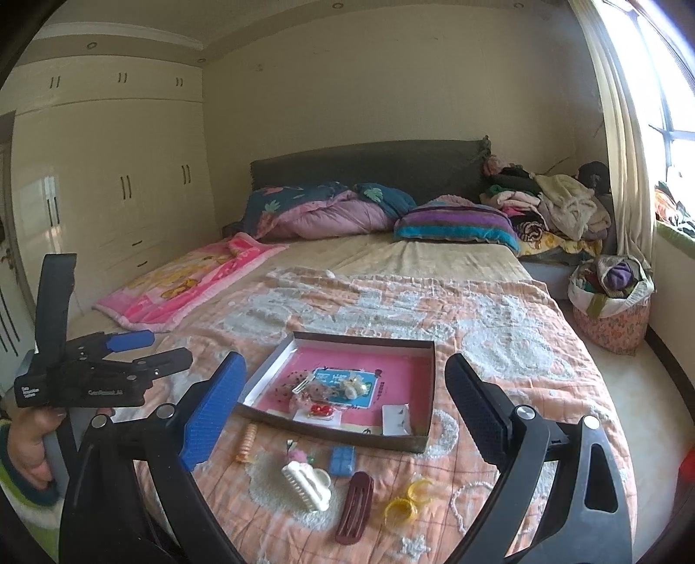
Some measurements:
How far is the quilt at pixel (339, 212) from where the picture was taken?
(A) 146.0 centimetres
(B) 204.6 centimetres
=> A
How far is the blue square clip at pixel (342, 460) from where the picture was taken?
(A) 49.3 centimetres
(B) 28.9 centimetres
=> B
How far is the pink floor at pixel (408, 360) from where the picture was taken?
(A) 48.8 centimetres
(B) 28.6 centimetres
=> A
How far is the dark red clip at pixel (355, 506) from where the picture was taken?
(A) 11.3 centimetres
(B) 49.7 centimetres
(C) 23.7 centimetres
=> C
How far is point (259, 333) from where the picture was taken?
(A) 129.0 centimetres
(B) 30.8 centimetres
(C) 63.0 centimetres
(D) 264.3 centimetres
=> C
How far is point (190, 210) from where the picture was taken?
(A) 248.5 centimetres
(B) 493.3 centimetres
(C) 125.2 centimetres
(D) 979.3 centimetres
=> A
